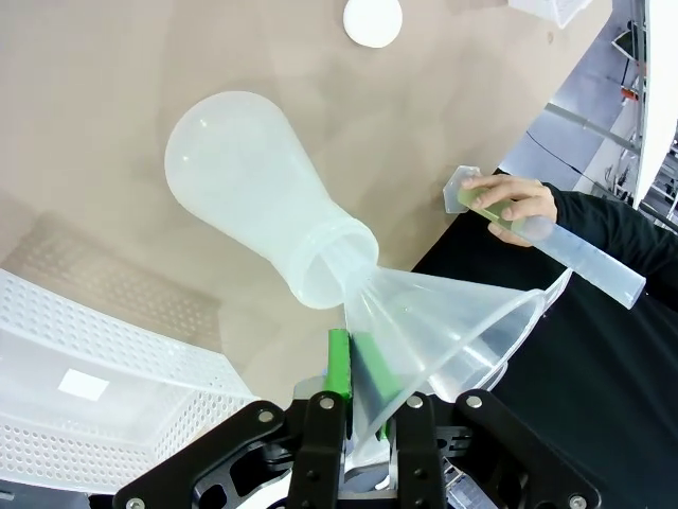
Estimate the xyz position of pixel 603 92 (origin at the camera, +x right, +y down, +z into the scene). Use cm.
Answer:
(221.1, -140.6, 248.6)

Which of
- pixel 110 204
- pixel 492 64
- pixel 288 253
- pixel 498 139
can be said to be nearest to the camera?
pixel 288 253

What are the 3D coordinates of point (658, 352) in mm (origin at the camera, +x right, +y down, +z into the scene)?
(417, 121, 371)

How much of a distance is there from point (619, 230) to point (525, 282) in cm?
17.9

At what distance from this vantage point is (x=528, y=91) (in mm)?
464

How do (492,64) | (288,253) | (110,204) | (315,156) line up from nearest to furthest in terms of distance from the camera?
(288,253)
(110,204)
(315,156)
(492,64)

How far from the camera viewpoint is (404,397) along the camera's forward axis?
0.103m

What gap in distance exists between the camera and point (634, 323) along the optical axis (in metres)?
0.402

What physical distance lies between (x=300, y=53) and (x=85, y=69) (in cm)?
16.5

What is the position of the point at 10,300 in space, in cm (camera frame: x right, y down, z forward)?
(-23.6, 2.9, 20.1)

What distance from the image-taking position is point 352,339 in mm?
142

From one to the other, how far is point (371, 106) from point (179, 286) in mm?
245

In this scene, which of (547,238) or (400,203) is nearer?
(547,238)

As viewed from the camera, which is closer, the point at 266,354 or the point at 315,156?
the point at 315,156

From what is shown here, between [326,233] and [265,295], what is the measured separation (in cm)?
25.0

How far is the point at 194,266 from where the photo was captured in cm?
33.1

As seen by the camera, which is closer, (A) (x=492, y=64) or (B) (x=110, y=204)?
(B) (x=110, y=204)

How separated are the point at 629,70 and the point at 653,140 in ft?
7.656

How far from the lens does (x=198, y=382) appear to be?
0.319m

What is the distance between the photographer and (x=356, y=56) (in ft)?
0.999

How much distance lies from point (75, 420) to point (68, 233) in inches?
9.28

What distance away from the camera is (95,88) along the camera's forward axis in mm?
205

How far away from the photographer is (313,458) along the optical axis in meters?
0.080
